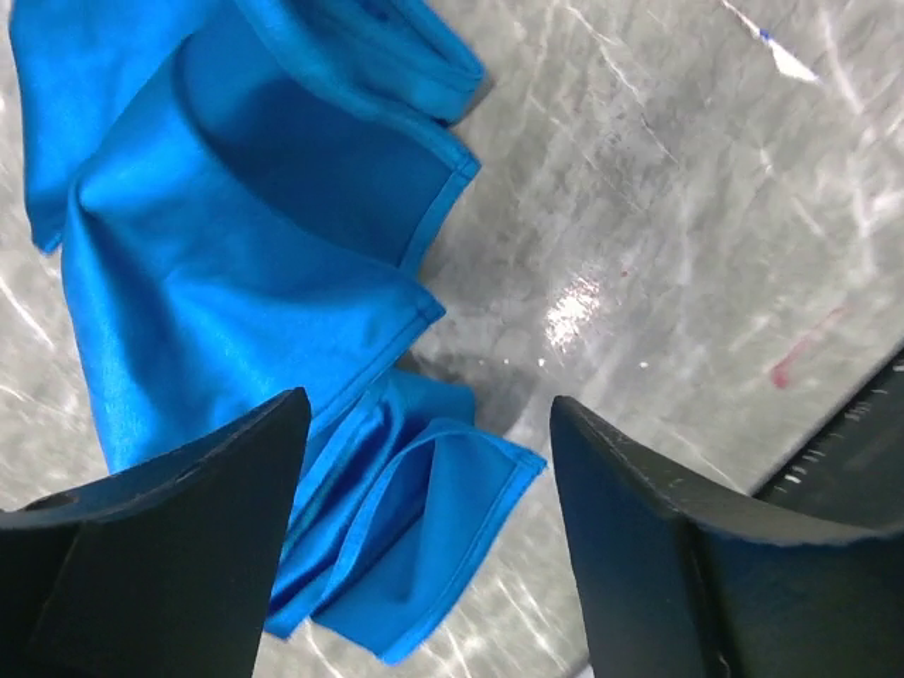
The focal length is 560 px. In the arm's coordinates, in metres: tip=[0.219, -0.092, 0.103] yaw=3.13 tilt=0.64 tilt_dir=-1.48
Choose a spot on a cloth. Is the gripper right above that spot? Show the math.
Cloth: at (246, 168)
Where the gripper would land: (455, 330)
Gap right in the image ≈ -0.055 m
Gap up in the image ≈ 0.062 m
Image right, in the arm's axes = (cos(yaw), sin(yaw)) = (cos(3.13), sin(3.13)) = (-1.000, 0.012)
Image up, in the arm's axes = (-sin(yaw), cos(yaw)) = (-0.012, -1.000)
Move = gap right × image right + gap up × image up = -0.055 × (-1.000, 0.012) + 0.062 × (-0.012, -1.000) = (0.054, -0.063) m
New position = tip + move = (0.219, -0.092) + (0.054, -0.063) = (0.273, -0.155) m
Distance to move = √(0.054² + (-0.063)²) = 0.083 m
Lined up (within 0.02 m)? 0.083 ≥ 0.02, so no
